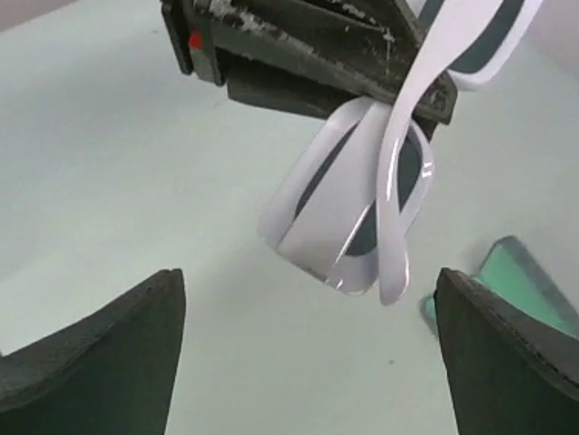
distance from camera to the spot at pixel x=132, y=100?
666 mm
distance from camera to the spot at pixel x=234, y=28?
180 mm
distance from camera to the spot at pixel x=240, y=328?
527 mm
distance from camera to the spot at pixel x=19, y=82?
672 mm
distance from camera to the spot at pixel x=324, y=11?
190 mm
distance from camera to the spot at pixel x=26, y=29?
718 mm
